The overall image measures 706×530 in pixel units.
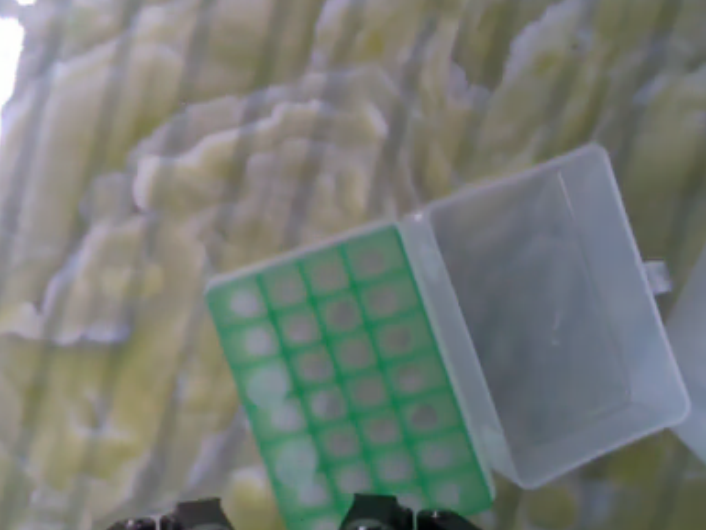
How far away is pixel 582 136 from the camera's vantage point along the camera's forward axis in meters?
0.458

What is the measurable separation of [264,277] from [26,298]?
21.1 centimetres

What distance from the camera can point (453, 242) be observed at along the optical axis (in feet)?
1.519

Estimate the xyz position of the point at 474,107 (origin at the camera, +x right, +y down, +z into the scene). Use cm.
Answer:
(6.6, -8.6, 45.8)

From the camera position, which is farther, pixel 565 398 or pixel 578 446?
pixel 565 398

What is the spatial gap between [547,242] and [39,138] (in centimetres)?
29.2

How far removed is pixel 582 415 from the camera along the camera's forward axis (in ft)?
1.531

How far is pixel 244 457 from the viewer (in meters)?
0.477

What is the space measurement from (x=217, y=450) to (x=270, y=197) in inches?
5.92

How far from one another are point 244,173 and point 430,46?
0.123 metres

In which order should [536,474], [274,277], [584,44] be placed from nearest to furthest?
[274,277] → [536,474] → [584,44]

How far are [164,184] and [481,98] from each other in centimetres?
18.3

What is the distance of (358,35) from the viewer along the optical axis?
0.457m

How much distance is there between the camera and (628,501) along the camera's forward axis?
471 mm

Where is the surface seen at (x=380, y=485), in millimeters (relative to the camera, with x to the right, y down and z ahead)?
(11, 89, 336)

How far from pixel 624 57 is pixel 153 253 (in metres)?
0.279

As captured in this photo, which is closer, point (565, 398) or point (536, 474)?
point (536, 474)

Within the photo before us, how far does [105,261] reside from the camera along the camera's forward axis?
47.1 cm

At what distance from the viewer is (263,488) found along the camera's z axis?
0.478 m

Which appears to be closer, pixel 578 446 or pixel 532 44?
pixel 578 446

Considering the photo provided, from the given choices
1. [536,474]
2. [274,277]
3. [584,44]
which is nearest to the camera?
[274,277]

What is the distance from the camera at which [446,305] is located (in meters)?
0.340

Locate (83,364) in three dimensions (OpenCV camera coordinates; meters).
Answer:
(-0.158, 0.058, 0.476)
